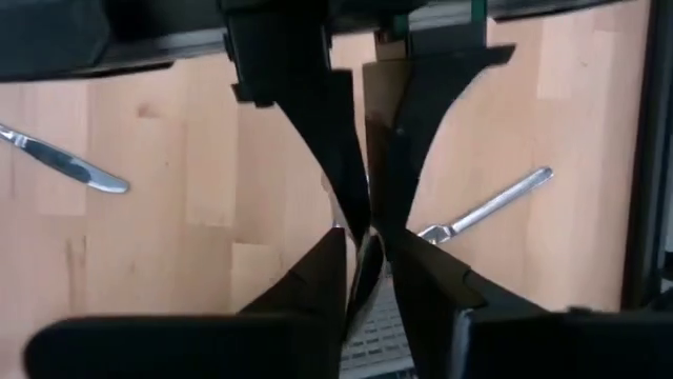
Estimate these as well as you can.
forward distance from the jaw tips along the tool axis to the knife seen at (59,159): 8.3 inches
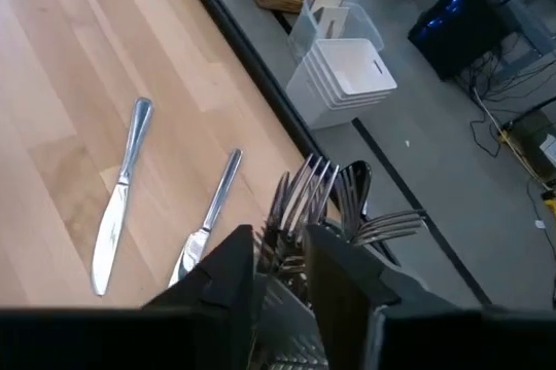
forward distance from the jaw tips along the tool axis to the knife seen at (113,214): 7.6 inches
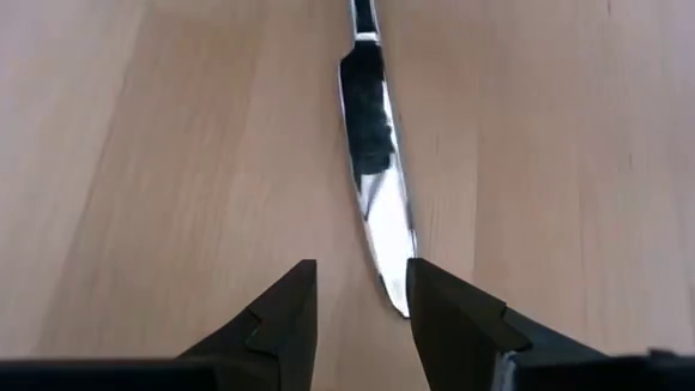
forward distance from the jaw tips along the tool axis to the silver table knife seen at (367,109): 2.4 inches
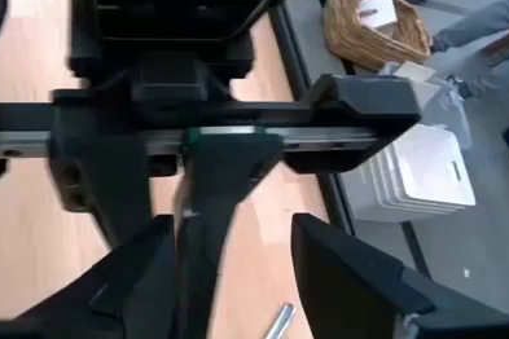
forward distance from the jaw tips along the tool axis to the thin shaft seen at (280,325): 9.3 inches
